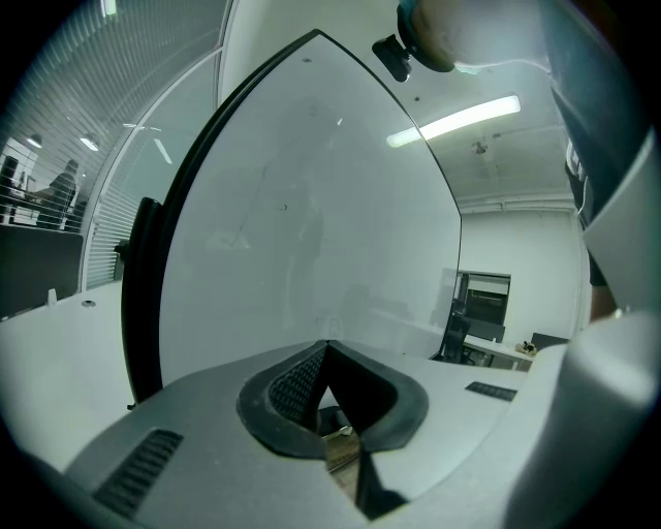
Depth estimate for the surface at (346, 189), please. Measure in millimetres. Approximately 218 millimeters.
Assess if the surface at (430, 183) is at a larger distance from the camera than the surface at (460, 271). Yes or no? No.
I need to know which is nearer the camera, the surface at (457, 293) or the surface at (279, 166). The surface at (279, 166).
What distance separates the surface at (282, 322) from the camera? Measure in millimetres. Approximately 173 millimeters.
